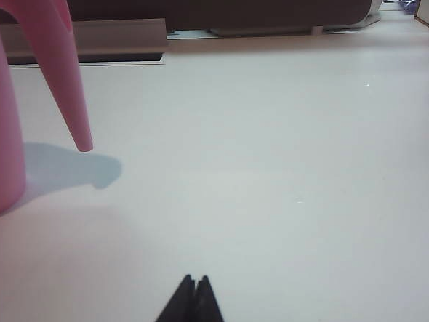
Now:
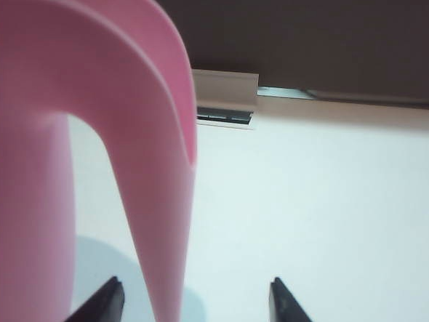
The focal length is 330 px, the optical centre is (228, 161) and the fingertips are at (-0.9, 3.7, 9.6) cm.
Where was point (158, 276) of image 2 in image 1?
[67, 99]
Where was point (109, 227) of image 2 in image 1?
[49, 132]
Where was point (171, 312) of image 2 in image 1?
[82, 135]
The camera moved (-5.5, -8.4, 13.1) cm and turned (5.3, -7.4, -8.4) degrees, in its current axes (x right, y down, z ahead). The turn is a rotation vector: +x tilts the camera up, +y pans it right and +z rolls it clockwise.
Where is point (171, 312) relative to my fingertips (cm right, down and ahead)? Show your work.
In image 1: (82, 135)
Lens distortion: small
Without the rotation = (82, 135) rotated by (-5.3, 7.4, 8.4) degrees = (134, 149)
Parallax in y = 149 − 312 = -163 px
Pixels from centre = 149 − 161 = -12 px
Depth = (focal length × move down − pixels from centre × move ahead) / parallax = (330 × (-8.4) − (-12) × 13.1) / (-163) = (-2772 − (-157.2)) / (-163) = -2614.8 / (-163) = 16.0 cm
Right of the camera = (x − centre x) × depth / focal length = (171 − 228) × 16.0 / 330 = -2.8 cm
Down from the camera = (y − centre y) × depth / focal length = (312 − 161) × 16.0 / 330 = 7.3 cm
Offset = (right, down, depth) − fingertips = (-2.8, 7.3, 16.0) − (-0.9, 3.7, 9.6) = (-1.9, 3.6, 6.4) cm
Would closing now pinch that exact spot? no
